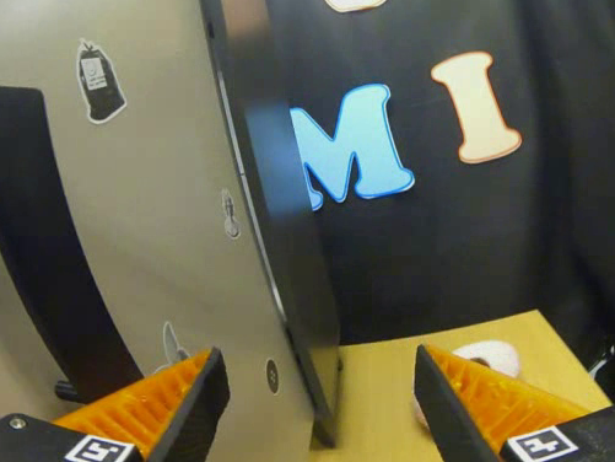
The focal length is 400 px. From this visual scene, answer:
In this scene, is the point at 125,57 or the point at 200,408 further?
the point at 125,57

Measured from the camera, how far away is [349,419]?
593 mm

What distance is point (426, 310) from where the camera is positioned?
2.979ft

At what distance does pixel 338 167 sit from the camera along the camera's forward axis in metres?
0.909

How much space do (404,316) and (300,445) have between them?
0.568 metres

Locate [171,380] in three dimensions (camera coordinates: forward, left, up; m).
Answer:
(0.123, 0.047, -0.061)

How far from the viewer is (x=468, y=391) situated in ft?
0.364

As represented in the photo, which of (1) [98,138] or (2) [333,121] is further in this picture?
(2) [333,121]

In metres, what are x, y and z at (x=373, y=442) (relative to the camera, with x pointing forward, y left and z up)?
(0.525, -0.099, -0.381)

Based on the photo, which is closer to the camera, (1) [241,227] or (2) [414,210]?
(1) [241,227]

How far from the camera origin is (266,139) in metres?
0.449

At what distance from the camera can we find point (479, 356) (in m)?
0.536

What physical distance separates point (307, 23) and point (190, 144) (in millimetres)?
804

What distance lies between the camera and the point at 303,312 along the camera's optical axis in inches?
18.78

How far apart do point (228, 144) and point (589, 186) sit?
846mm

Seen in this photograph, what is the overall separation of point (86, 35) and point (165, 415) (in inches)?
8.59

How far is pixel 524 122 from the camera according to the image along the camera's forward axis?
81.2cm
